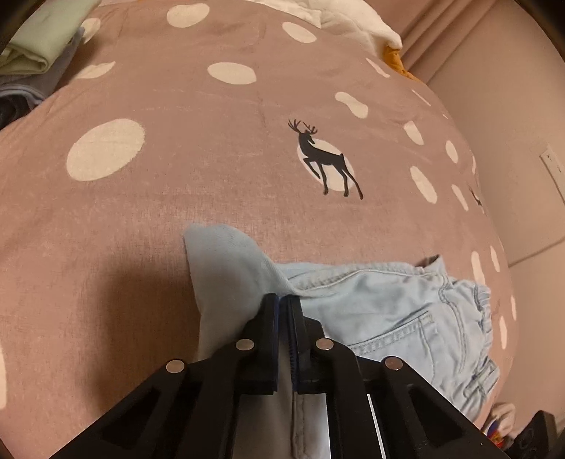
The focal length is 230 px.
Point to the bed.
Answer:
(171, 220)

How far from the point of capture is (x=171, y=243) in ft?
0.375

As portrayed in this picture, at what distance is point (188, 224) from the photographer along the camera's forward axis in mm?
124

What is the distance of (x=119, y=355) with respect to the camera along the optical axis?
74mm

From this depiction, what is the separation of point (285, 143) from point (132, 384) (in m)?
0.213

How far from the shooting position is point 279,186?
168 mm

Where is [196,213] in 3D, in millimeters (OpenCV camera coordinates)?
(-52, -10, 130)

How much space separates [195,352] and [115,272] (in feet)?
0.193

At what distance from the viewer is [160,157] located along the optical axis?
0.451ft

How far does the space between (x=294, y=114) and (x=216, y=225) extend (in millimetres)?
180

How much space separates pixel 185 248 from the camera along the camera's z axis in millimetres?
117

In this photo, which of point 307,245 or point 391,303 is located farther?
point 307,245

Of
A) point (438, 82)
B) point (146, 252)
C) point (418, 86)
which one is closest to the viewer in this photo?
point (146, 252)

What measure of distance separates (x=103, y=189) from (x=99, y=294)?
0.221 ft

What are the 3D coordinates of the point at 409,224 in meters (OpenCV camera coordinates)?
(0.143, -0.008, 0.225)

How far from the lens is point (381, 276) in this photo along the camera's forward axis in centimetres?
12.6

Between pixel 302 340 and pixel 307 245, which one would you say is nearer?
pixel 302 340

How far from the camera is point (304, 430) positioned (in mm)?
69
